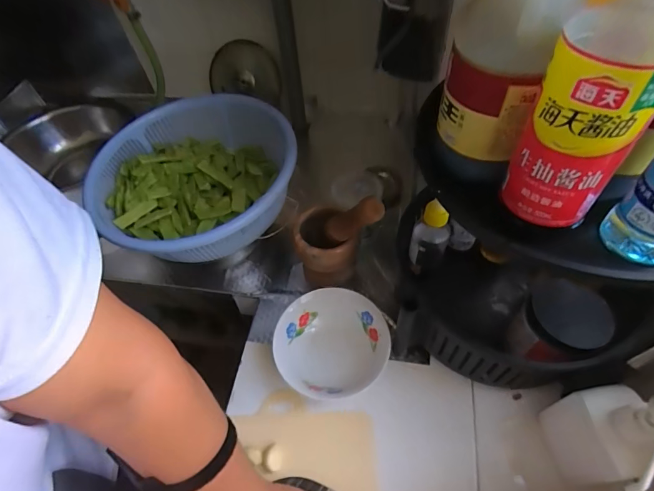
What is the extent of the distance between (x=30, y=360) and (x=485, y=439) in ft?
1.619

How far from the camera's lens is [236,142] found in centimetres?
64.6

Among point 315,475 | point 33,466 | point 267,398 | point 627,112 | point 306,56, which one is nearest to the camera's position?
point 627,112

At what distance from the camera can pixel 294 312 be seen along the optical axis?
549mm

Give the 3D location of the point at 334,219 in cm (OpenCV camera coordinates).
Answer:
(1.1, -3.6, 52.8)

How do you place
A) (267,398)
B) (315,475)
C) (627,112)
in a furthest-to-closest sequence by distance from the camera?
(267,398), (315,475), (627,112)

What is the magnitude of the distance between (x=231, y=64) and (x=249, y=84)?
0.053 m

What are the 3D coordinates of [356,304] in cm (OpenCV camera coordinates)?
(4.2, 8.6, 55.0)

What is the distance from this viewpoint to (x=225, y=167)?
61.6cm

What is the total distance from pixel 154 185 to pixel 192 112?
0.470 ft

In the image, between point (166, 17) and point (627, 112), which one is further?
point (166, 17)

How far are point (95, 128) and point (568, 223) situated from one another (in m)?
0.882

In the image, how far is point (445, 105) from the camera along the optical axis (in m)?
0.304

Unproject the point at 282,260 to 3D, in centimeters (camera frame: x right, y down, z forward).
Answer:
(-8.0, 2.6, 67.7)

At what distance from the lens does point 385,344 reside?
511 mm

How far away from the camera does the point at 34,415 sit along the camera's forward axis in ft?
0.789

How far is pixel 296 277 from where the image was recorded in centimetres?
62.9

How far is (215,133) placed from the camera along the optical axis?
0.637 meters

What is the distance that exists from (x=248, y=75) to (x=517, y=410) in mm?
763

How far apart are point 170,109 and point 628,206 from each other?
0.620 metres

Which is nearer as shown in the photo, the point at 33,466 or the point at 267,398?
the point at 33,466

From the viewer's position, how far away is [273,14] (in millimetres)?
674

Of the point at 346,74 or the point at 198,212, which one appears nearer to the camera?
the point at 198,212
